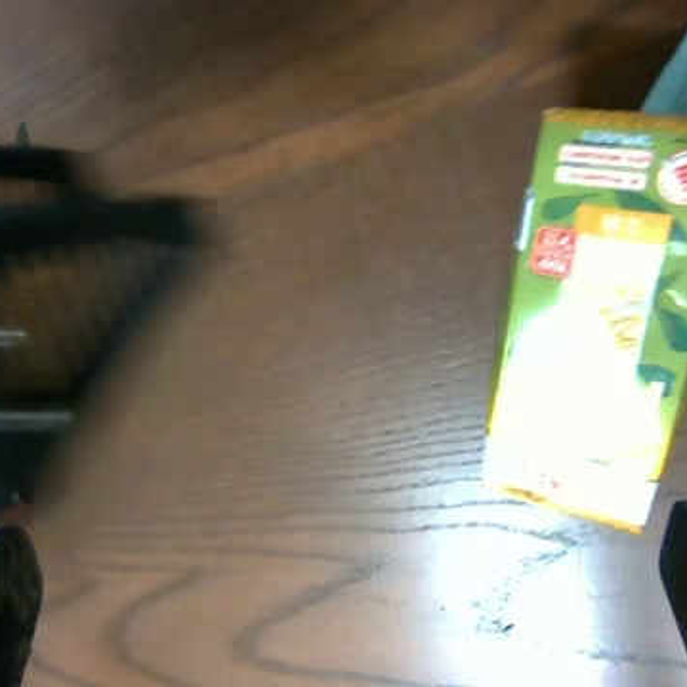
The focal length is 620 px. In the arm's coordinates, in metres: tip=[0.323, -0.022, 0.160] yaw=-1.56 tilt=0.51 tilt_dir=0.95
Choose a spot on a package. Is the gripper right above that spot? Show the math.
Package: at (638, 172)
Where the gripper would land: (493, 393)
Offset right in the image ≈ 0.041 m
Offset up in the image ≈ 0.071 m
Image right, in the arm's axes = (cos(yaw), sin(yaw)) = (cos(-1.56), sin(-1.56)) = (0.011, -1.000)
Image up, in the arm's axes = (-sin(yaw), cos(yaw)) = (1.000, 0.011)
Move = offset right × image right + offset up × image up = 0.041 × (0.011, -1.000) + 0.071 × (1.000, 0.011) = (0.071, -0.040) m
Goal = tip + move = (0.323, -0.022) + (0.071, -0.040) = (0.394, -0.062) m
Length of the move = √(0.071² + (-0.040)²) = 0.081 m
Lined up (within 0.02 m)? 0.081 ≥ 0.02, so no
